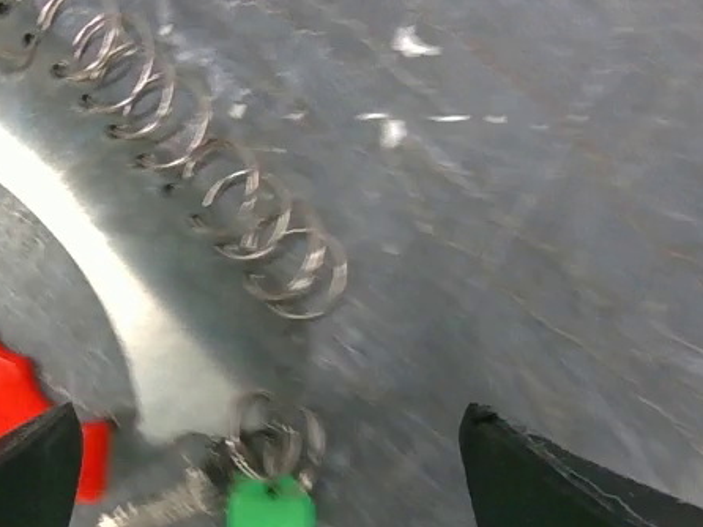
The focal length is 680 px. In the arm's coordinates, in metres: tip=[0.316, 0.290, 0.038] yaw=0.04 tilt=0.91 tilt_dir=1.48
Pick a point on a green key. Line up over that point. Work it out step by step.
Green key: at (268, 510)
Spot straight below the gripper: (252, 407)
Gap right in the picture ~ 0.003 m
Gap up in the picture ~ -0.025 m
Picture right, in the arm's axes = (cos(yaw), sin(yaw)) = (cos(0.04), sin(0.04)) = (0.999, 0.040)
Picture up, in the arm's axes = (-sin(yaw), cos(yaw)) = (-0.040, 0.999)
Move = gap right * picture right + gap up * picture up = 0.003 * (0.999, 0.040) + (-0.025) * (-0.040, 0.999) = (0.004, -0.025) m
Goal = tip + move = (0.316, 0.290) + (0.004, -0.025) = (0.320, 0.265) m
Distance to move = sqrt(0.004**2 + (-0.025)**2) = 0.025 m
Lined up before the move (within 0.02 m)? 0.025 >= 0.02, so no
